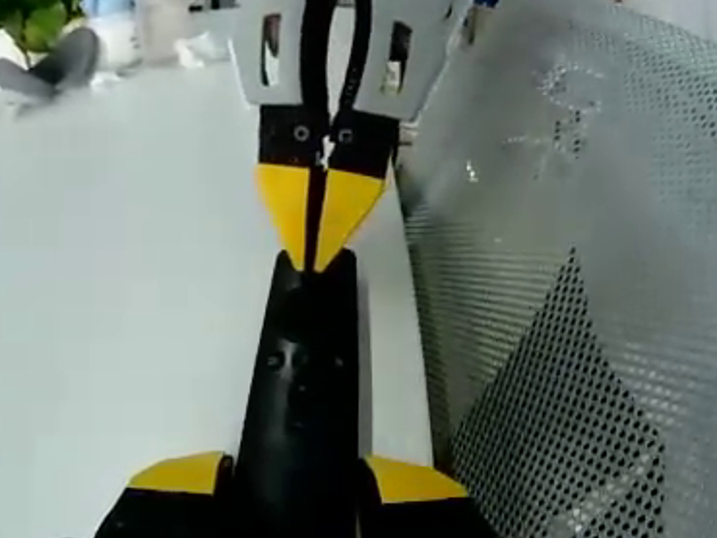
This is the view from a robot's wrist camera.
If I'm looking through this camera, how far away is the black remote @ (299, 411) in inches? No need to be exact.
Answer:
about 5 inches
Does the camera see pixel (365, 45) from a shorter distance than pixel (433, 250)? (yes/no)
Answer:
yes
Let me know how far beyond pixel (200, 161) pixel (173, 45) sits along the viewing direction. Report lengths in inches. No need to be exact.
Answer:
about 8 inches
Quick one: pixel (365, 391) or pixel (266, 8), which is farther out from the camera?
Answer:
pixel (365, 391)
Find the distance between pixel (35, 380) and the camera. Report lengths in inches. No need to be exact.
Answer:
about 5 inches
